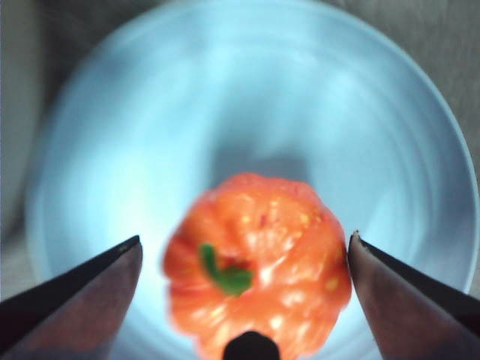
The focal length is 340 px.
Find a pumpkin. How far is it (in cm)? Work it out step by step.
Position in the image: (259, 270)
Edges: (162, 266), (346, 266)
Size in pixels = 346 - 162 = 184 px
Actual size ≈ 7.0 cm
Distance = focal length × actual size / size in pixels = 340 × 7.0 / 184 = 12.9 cm
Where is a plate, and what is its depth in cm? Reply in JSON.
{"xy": [247, 113], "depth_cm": 17.4}
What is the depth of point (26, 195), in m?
0.160
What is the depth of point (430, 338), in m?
0.086
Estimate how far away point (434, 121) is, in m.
0.151
